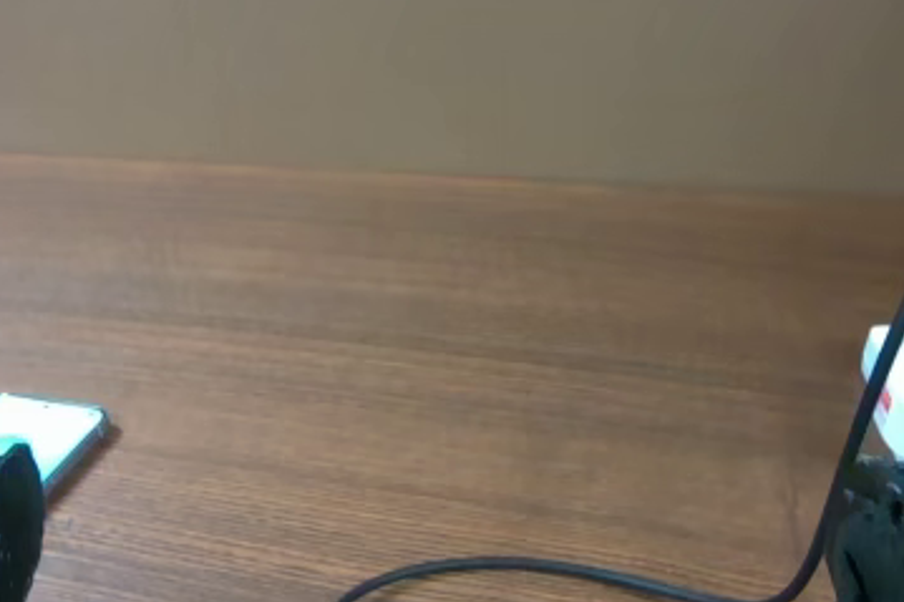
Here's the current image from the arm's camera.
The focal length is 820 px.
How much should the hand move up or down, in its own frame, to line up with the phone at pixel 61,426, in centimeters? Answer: It's 18.4 cm down in the gripper's frame.
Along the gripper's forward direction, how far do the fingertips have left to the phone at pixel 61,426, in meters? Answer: Approximately 0.229 m.
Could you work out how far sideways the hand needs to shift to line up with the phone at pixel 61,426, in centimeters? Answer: Around 17.8 cm to the left.
